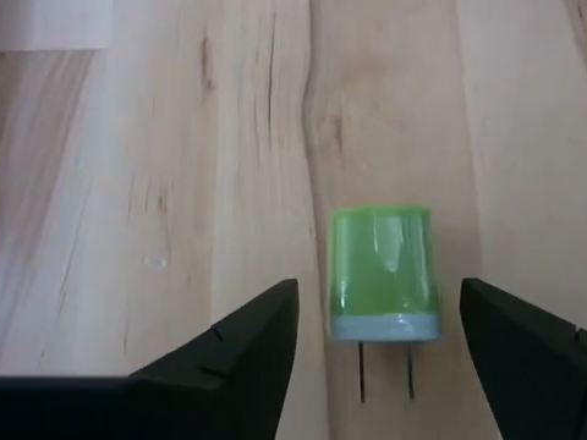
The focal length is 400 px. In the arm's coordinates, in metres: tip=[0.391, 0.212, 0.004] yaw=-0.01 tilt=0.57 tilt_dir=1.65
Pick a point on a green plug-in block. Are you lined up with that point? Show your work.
Green plug-in block: pixel (378, 275)
Where the gripper would land: (384, 292)
Gap right in the image ≈ -0.002 m
Gap up in the image ≈ 0.003 m
Image right, in the arm's axes = (cos(yaw), sin(yaw)) = (cos(-0.01), sin(-0.01)) = (1.000, -0.010)
Image up, in the arm's axes = (-sin(yaw), cos(yaw)) = (0.010, 1.000)
Move = gap right * image right + gap up * image up = -0.002 * (1.000, -0.010) + 0.003 * (0.010, 1.000) = (-0.002, 0.003) m
New position = tip + move = (0.391, 0.212) + (-0.002, 0.003) = (0.389, 0.215) m
Length of the move = sqrt((-0.002)^2 + 0.003^2) = 0.004 m
Lined up (within 0.02 m)? 0.004 < 0.02, so yes
